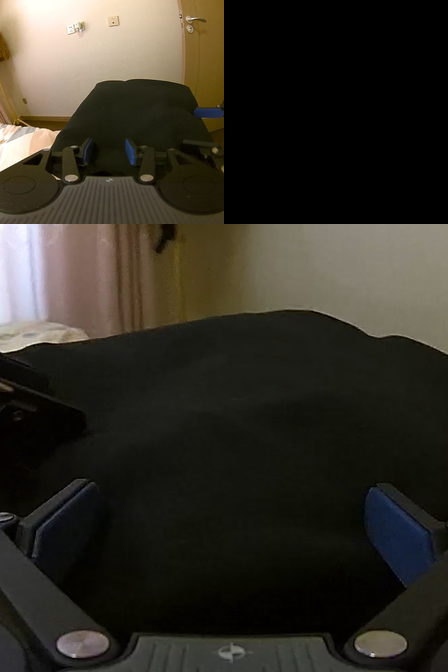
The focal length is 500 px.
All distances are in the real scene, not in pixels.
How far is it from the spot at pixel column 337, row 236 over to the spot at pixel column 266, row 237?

0.37 m

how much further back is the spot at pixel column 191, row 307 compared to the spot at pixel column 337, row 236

0.62 m

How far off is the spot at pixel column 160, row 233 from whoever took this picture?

1.82 m

